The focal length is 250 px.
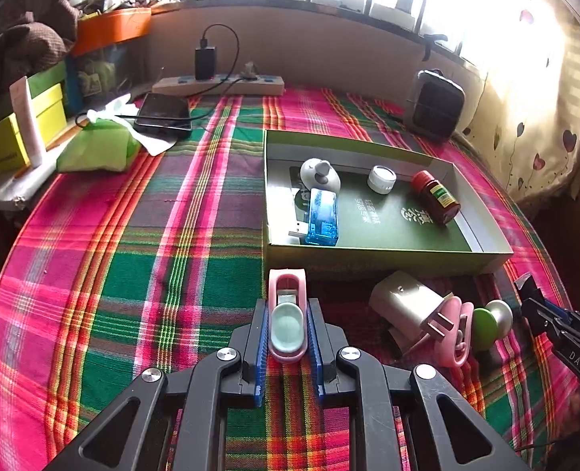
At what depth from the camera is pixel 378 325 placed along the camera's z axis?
0.146 meters

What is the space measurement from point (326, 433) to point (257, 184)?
0.200 m

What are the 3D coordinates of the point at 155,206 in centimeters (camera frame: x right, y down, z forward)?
(-11.4, -2.5, 18.6)

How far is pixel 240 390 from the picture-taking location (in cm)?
6.3

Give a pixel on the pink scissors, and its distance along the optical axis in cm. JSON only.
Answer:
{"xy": [459, 333], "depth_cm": 12.7}

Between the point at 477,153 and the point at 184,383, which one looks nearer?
the point at 184,383

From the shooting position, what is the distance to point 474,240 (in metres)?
0.220

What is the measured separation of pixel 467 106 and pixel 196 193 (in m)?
0.731

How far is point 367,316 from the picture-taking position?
150 mm

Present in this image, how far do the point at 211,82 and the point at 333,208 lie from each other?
1.203ft

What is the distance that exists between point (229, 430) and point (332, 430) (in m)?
0.055

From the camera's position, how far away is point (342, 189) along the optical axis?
0.231 m

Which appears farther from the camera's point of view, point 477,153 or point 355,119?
point 477,153

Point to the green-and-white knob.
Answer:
(491, 323)

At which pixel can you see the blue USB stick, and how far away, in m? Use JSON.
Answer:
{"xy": [322, 217], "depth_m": 0.177}

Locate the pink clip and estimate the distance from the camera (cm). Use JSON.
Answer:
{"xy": [287, 317], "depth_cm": 10.6}

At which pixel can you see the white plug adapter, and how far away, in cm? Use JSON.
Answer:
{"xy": [403, 305], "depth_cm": 12.7}

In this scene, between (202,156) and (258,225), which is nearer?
(258,225)

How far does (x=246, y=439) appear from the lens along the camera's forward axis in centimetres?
9.2

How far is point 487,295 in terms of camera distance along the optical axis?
17.5 cm

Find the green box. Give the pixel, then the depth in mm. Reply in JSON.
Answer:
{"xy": [385, 257], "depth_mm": 144}

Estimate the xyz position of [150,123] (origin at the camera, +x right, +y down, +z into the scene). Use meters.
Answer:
(-0.161, -0.132, 0.232)

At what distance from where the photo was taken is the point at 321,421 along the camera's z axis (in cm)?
10.3
